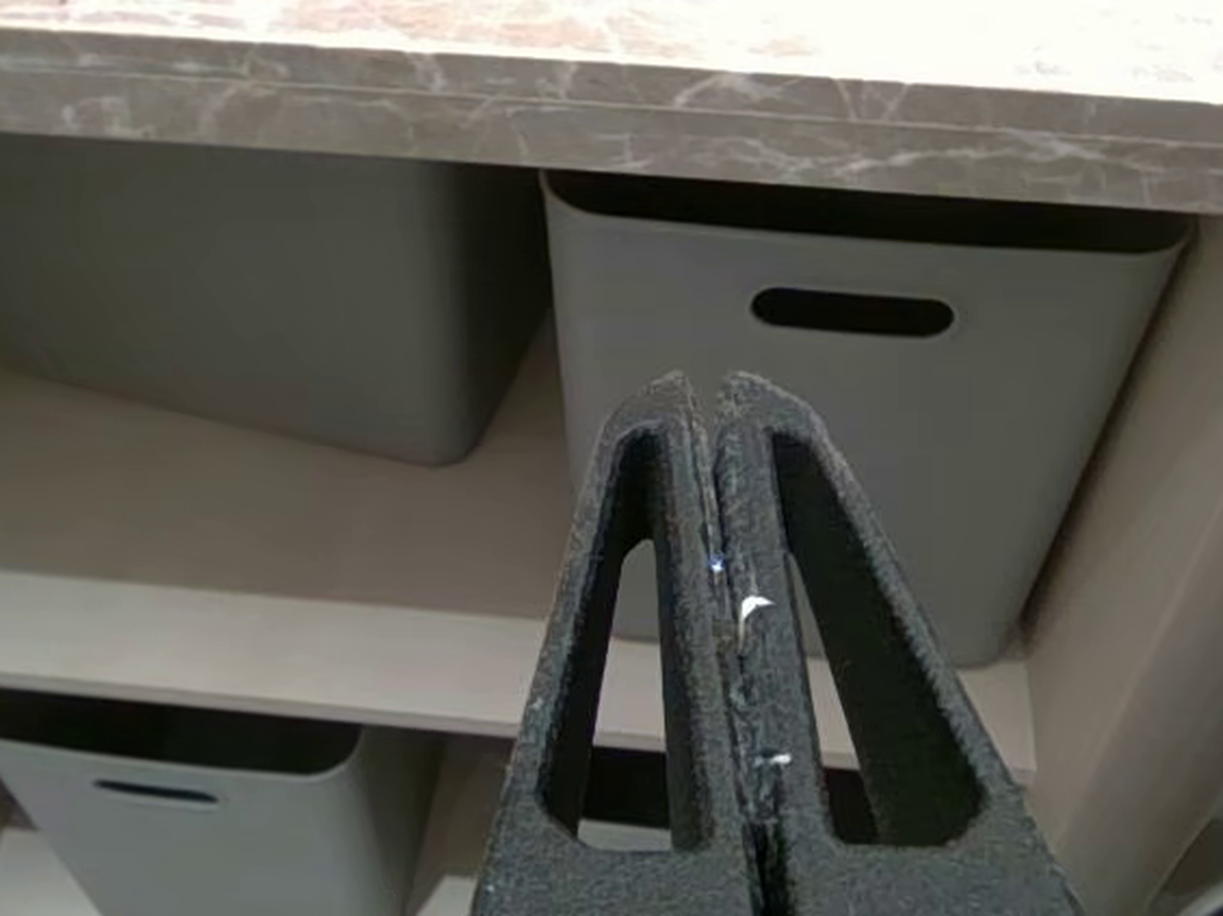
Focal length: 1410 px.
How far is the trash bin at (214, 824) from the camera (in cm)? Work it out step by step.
Real span ≈ 27.3 cm
Endpoints: (17, 801), (417, 849)
Span in pixels = √((417 - 17)² + (849 - 801)²) = 403 px
Depth = focal length · real span / span in pixels = 1410 · 27.3 / 403 = 95.5 cm
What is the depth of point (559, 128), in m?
0.41
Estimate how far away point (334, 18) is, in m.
0.41
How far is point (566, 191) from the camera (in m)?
0.57
